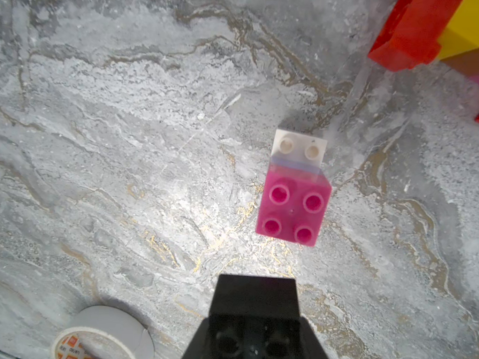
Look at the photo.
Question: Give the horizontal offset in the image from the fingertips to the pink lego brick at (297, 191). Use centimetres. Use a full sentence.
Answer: The TCP must translate sideways to align with the pink lego brick at (297, 191), by 1.8 centimetres to the right.

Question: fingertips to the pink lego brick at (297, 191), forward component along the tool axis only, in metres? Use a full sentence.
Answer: Looking down the gripper's axis, the fingertips are behind the pink lego brick at (297, 191) by 0.037 metres.

